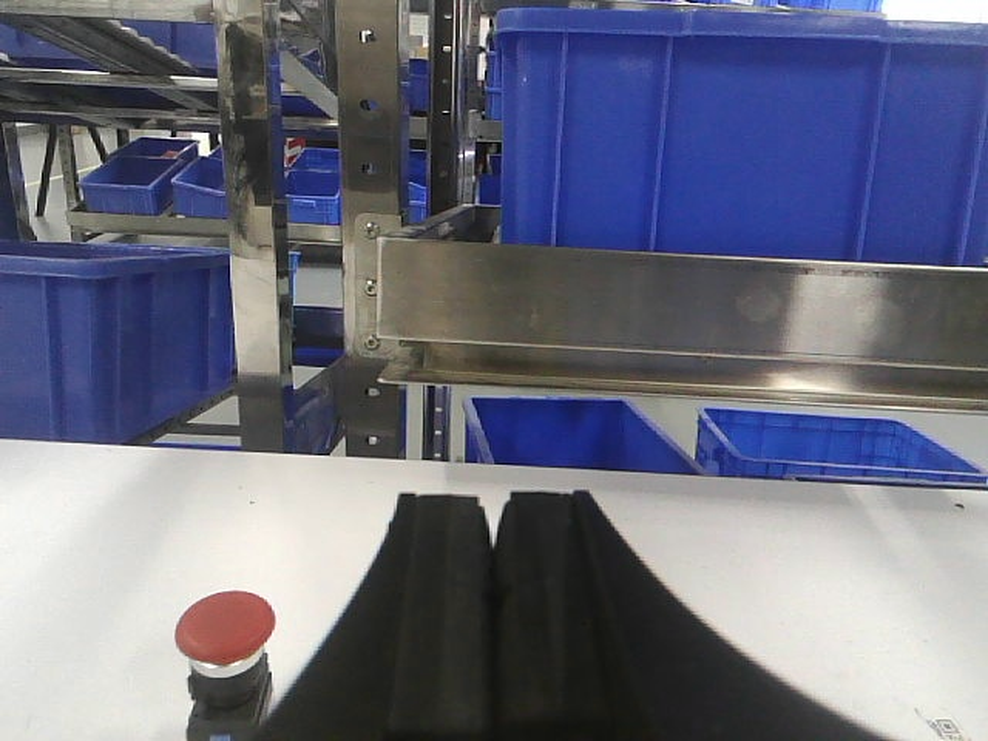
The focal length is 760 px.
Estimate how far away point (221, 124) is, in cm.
59.0
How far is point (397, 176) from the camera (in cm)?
61.5
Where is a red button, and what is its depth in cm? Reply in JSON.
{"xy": [224, 629], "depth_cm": 30.9}
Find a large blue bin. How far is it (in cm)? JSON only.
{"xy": [698, 130], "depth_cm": 49.5}
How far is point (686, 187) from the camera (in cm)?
50.3
